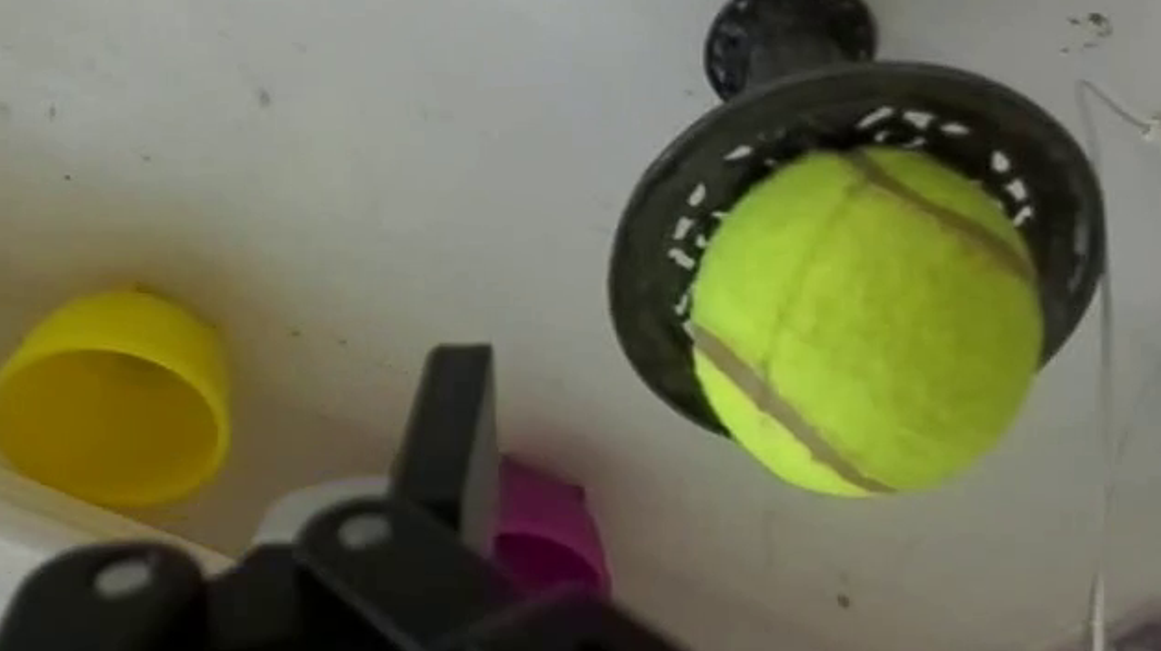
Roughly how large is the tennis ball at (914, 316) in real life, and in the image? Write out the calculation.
Real size ≈ 5.9 cm
Opposite edges: (692, 339), (1037, 304)
Apparent size = √((1037 − 692)² + (339 − 304)²) = 347 px
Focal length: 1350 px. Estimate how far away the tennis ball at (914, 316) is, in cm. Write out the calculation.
Distance from the camera = focal length × real size / apparent size = 1350 × 5.9 / 347 = 23.0 cm
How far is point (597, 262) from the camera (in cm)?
36.1
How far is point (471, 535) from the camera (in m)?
0.128
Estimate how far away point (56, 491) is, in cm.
34.6
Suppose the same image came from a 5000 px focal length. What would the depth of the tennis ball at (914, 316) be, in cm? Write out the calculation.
Distance from the camera = focal length × real size / apparent size = 5000 × 5.9 / 347 = 85.0 cm
